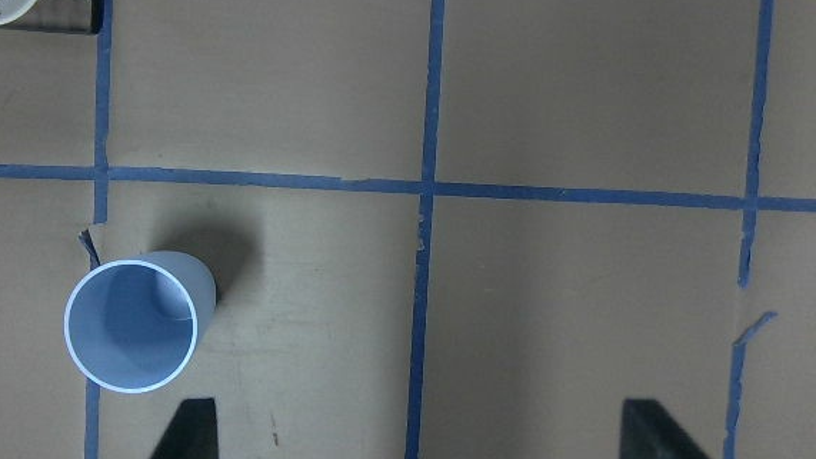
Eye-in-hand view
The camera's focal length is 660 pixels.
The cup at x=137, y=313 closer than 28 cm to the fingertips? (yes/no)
no
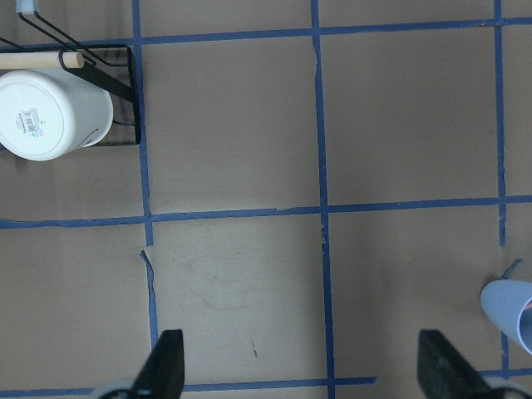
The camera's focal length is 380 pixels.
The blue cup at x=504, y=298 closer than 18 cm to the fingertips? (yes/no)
no
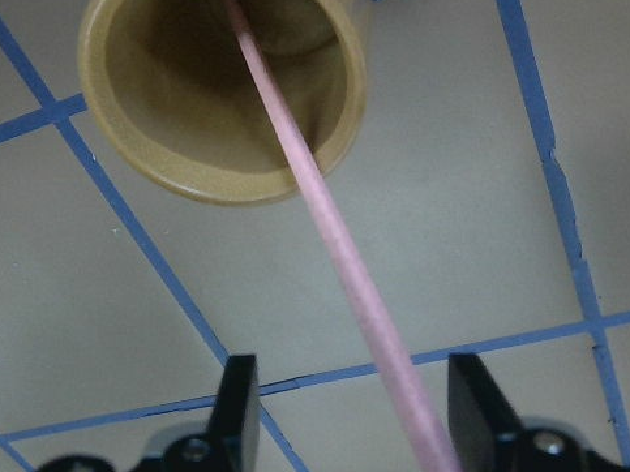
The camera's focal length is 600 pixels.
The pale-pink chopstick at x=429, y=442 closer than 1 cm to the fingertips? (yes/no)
no
